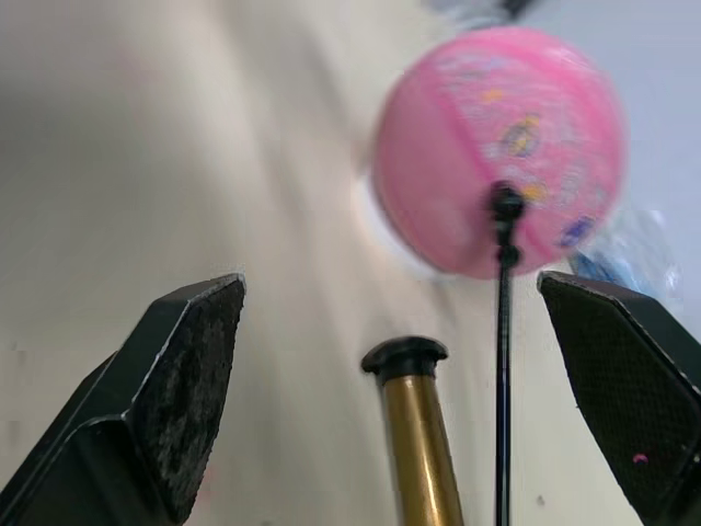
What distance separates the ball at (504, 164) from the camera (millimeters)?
about 238 millimeters
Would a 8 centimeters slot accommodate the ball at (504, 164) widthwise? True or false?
false
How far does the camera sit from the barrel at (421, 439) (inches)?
about 8.9 inches
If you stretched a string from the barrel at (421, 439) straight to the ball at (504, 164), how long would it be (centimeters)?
about 15.5 centimeters
